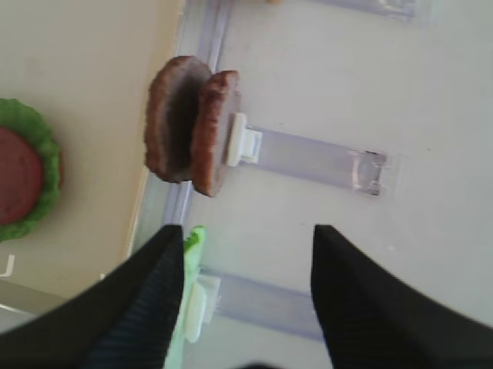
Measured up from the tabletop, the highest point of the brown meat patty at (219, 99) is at 0.098 m.
